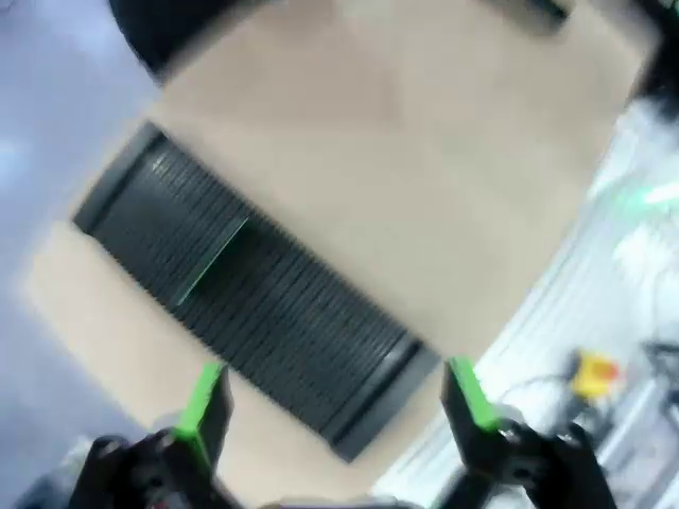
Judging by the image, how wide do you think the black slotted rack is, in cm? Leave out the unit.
16.6
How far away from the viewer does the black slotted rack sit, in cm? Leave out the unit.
45.2
